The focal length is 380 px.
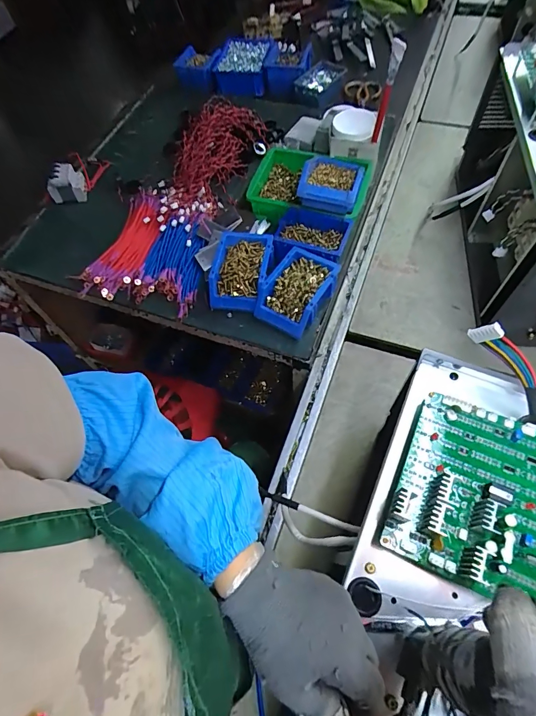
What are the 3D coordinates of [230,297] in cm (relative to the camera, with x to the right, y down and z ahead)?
(-7.2, -11.6, 72.6)

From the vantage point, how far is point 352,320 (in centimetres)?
74.6

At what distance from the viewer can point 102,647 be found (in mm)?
176

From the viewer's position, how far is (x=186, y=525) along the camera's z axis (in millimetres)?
272

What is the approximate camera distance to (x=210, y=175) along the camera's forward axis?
860 mm

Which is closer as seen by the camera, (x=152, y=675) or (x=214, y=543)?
(x=152, y=675)

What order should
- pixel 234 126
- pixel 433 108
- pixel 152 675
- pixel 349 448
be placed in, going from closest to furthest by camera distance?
pixel 152 675 < pixel 349 448 < pixel 234 126 < pixel 433 108

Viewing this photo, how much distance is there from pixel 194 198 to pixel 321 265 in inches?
13.99

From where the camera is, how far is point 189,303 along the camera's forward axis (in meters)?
0.756

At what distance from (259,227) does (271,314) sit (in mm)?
230

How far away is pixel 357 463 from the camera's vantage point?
0.625 meters

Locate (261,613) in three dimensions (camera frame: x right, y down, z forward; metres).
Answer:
(-0.005, 0.181, 0.265)

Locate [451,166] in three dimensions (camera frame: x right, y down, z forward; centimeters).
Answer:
(43.2, -45.1, 89.6)

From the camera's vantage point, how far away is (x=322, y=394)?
68.5 cm

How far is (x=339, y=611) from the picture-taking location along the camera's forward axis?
270mm

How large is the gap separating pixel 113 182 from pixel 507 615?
3.427 ft

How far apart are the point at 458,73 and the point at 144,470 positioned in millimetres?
1357

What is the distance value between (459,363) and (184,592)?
357 mm

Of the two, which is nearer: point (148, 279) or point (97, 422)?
point (97, 422)

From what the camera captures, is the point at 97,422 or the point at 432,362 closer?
the point at 97,422

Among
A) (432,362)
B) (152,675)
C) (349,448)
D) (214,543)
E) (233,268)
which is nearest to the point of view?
(152,675)

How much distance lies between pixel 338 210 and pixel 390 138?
1.245ft

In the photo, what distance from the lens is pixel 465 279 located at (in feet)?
2.486
